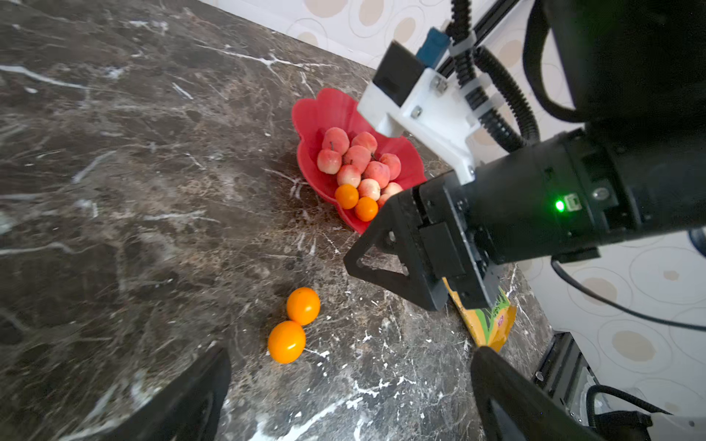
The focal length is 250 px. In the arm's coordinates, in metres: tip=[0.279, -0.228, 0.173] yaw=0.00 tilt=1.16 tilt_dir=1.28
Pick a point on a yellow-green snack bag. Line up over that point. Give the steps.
Yellow-green snack bag: at (492, 324)
Going straight down, the gripper lands at: (244, 382)
Error right in the picture ≈ 0.365 m
Error up in the picture ≈ 0.083 m
Picture right, in the arm's axes = (cos(yaw), sin(yaw)) = (cos(0.00), sin(0.00)) = (1.000, 0.000)
Picture up, in the arm's axes = (-sin(yaw), cos(yaw)) = (0.000, 1.000)
Move = error right × picture right + error up × picture up = 0.365 × (1.000, 0.000) + 0.083 × (0.000, 1.000) = (0.365, 0.083) m
Target = tip + move = (0.279, -0.228) + (0.365, 0.083) = (0.644, -0.145) m
Distance to move = √(0.365² + 0.083²) = 0.374 m
Lined up to begin with (within 0.02 m)? 0.374 ≥ 0.02, so no
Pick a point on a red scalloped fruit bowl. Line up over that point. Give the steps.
Red scalloped fruit bowl: at (305, 114)
Going straight down, the gripper lands at: (244, 382)
Error right in the picture ≈ 0.001 m
Error up in the picture ≈ 0.290 m
Picture right, in the arm's axes = (cos(yaw), sin(yaw)) = (cos(0.00), sin(0.00)) = (1.000, 0.000)
Picture up, in the arm's axes = (-sin(yaw), cos(yaw)) = (0.000, 1.000)
Move = error right × picture right + error up × picture up = 0.001 × (1.000, 0.000) + 0.290 × (0.000, 1.000) = (0.001, 0.290) m
Target = tip + move = (0.279, -0.228) + (0.001, 0.290) = (0.280, 0.062) m
Distance to move = √(0.001² + 0.290²) = 0.290 m
Lined up to begin with (within 0.02 m)? 0.290 ≥ 0.02, so no
